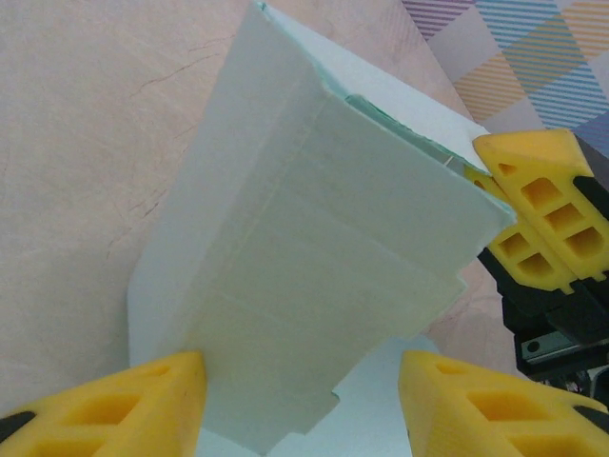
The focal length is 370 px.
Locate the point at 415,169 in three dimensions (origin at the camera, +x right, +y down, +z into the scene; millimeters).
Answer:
(21, -11, 68)

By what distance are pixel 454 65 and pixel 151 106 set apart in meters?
0.64

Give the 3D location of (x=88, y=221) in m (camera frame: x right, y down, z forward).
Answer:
(-0.074, -0.003, 0.131)

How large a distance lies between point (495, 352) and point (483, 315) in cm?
3.3

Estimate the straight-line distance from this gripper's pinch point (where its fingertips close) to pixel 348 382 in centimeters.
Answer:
10.8

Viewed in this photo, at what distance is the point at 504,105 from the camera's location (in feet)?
2.12

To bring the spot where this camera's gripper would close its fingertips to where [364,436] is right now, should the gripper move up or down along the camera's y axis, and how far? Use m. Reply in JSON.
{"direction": "down", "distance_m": 0.066}

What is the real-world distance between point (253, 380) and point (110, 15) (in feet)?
0.58

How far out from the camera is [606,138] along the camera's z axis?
0.60 m

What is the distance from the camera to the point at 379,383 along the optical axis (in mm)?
205

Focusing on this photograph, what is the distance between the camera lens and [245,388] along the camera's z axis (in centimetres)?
9.5

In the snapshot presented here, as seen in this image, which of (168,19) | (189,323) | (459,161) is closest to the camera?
(189,323)

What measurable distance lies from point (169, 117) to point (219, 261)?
0.395 feet

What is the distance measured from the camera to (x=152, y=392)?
0.228 ft

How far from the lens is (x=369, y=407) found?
192 millimetres

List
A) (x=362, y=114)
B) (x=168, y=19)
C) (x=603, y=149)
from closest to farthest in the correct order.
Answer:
1. (x=362, y=114)
2. (x=168, y=19)
3. (x=603, y=149)

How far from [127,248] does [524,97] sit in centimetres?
70.3

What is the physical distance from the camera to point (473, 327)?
312 millimetres

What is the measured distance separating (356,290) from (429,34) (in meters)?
0.71

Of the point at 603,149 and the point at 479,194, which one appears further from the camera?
the point at 603,149

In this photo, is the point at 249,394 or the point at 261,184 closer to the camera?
the point at 261,184

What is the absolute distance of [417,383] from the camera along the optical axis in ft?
0.26

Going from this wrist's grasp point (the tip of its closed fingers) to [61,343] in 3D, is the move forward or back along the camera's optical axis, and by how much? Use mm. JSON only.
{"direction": "forward", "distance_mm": 19}

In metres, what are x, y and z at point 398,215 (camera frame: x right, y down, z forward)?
(0.019, -0.003, 0.072)

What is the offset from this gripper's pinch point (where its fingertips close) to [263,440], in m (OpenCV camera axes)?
(-0.011, 0.025, 0.013)

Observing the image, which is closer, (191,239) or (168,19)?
(191,239)

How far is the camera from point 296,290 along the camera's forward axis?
3.18 inches
